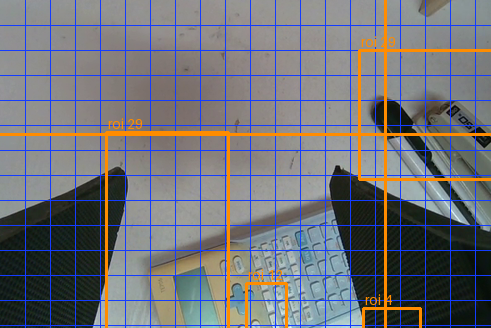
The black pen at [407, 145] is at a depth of 11.2 in.
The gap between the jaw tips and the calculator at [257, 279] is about 5.0 in.
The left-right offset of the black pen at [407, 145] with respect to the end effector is 6.2 in to the right.
